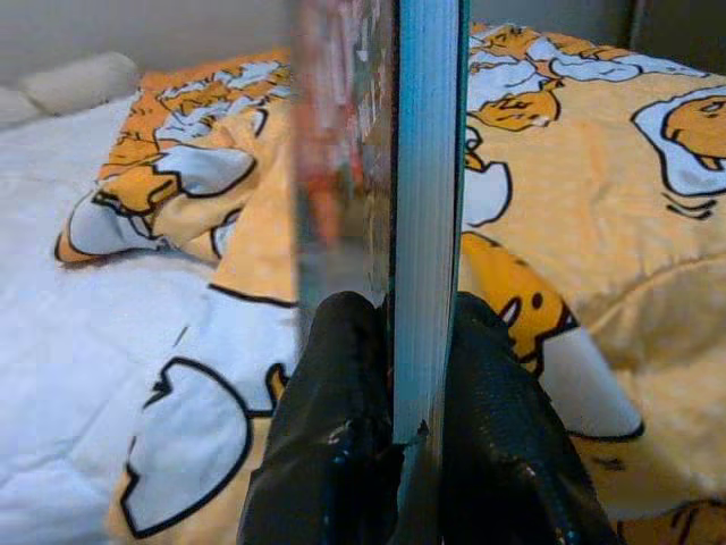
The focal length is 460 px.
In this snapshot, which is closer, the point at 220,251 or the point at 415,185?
the point at 415,185

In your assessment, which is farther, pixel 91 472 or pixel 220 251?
pixel 220 251

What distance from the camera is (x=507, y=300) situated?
341mm

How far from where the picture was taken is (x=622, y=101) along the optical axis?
1.901 feet

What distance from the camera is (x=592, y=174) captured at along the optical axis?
46.3 cm

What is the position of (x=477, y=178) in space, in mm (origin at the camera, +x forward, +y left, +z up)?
(501, -123, 97)

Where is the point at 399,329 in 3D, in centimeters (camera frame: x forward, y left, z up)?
(6.5, -0.5, -0.9)

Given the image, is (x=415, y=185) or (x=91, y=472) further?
(x=91, y=472)

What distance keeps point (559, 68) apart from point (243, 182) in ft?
1.798

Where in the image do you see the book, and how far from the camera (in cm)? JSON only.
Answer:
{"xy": [421, 170], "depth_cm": 6.3}

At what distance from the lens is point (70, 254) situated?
0.505 metres

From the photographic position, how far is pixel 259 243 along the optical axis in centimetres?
40.6

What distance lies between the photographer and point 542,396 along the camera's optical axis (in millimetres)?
65

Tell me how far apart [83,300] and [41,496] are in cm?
19.0

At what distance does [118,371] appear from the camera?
1.250 ft

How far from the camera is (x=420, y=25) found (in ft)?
0.203

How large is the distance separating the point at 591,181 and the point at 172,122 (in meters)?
0.764

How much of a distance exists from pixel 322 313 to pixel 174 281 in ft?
1.380
